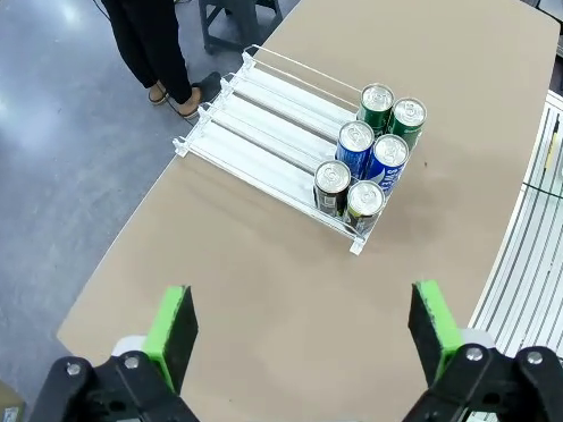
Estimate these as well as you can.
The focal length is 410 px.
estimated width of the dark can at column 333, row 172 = 5 cm.
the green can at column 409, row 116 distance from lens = 60 cm.
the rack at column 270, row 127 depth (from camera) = 75 cm.
